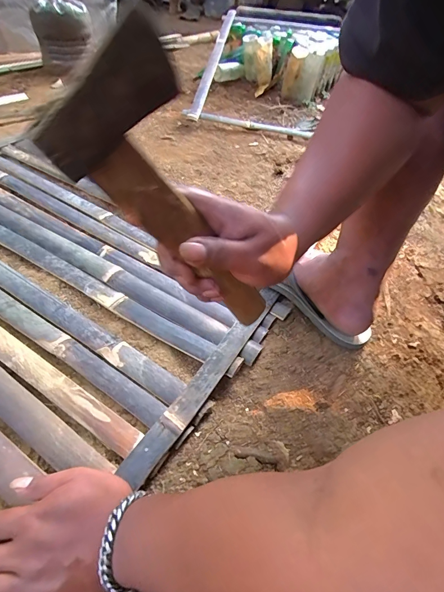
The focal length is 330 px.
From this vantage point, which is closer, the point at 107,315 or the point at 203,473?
the point at 203,473

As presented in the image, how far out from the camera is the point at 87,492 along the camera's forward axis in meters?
0.287

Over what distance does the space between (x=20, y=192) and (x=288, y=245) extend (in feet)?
2.324

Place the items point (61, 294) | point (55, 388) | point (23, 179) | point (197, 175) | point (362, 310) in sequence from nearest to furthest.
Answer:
point (55, 388) → point (362, 310) → point (61, 294) → point (23, 179) → point (197, 175)

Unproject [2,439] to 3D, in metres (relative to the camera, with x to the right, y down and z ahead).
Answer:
(-0.254, 0.165, 0.369)

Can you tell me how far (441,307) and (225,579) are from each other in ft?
2.066

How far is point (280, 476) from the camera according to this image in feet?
0.643

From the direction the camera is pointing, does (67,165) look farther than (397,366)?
No

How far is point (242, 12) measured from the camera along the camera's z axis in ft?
5.180

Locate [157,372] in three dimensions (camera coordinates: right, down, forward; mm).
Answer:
(-90, 106, 447)

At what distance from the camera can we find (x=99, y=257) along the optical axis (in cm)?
59.3

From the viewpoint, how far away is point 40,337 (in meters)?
0.471

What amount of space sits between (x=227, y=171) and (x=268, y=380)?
663 mm

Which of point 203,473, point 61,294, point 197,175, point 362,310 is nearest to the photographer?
point 203,473

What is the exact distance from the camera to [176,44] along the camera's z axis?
2.166m

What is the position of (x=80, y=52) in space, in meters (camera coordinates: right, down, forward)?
(-0.615, -1.056, 1.432)

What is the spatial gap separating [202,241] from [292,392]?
30.6 cm

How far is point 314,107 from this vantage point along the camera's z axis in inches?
52.43

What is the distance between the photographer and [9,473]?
1.121 ft

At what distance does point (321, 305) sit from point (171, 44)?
7.831ft

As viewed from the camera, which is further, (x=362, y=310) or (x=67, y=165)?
(x=362, y=310)

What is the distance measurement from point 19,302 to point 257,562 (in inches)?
20.20

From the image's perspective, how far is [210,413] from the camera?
0.430 m
